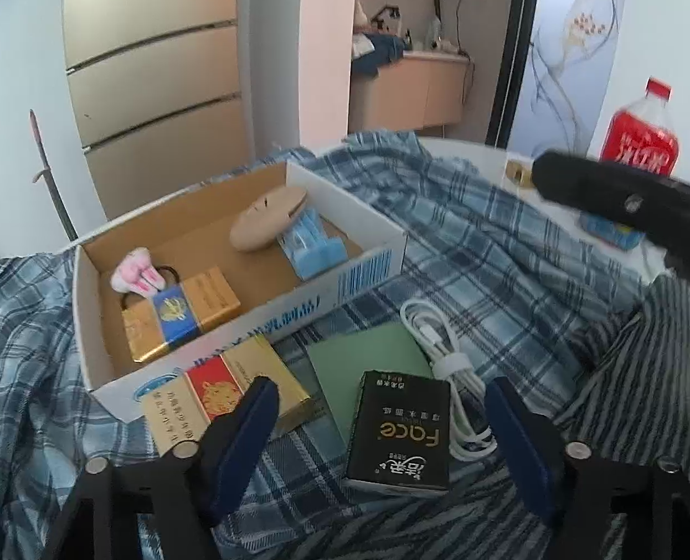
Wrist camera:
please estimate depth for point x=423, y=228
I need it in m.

0.324 metres

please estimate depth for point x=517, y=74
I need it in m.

1.516 metres

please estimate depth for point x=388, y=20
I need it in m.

1.421 metres

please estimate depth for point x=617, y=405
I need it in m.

0.138 metres

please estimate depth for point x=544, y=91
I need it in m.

1.451 metres

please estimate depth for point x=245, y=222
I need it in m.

0.285 metres

